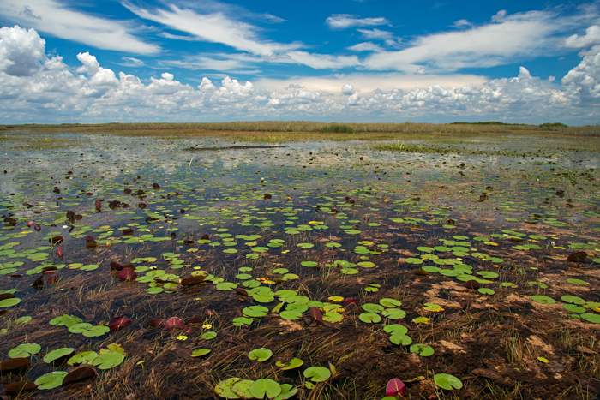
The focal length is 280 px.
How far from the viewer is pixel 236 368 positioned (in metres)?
1.69

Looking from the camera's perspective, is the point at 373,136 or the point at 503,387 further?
the point at 373,136

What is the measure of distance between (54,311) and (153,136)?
33.3 meters

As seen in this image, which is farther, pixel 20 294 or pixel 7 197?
pixel 7 197

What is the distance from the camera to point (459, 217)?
4688 millimetres

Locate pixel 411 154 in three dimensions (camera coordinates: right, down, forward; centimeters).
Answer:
(599, -243, 1513)

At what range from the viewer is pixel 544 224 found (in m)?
4.30

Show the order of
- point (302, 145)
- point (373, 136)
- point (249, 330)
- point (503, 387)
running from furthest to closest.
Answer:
point (373, 136)
point (302, 145)
point (249, 330)
point (503, 387)

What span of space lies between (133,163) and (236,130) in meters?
32.4

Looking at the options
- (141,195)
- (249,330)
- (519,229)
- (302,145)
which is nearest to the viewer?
(249,330)

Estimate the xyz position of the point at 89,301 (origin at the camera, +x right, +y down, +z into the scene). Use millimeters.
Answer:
(-1759, 845, 2361)

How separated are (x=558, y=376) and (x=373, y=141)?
81.0ft

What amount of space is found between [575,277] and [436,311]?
171 cm

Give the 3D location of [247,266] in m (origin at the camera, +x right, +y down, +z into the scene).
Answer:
(-0.56, 0.71, 3.01)

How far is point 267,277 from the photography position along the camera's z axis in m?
2.79

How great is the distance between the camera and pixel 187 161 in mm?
11938

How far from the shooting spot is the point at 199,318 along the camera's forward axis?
2.07 m

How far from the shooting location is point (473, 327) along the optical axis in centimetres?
204

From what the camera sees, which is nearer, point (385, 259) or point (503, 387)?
point (503, 387)

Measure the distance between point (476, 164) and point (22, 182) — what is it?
1512cm

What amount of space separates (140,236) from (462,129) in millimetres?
51015

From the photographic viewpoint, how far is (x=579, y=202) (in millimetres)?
5625

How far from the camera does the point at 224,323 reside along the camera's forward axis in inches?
82.7
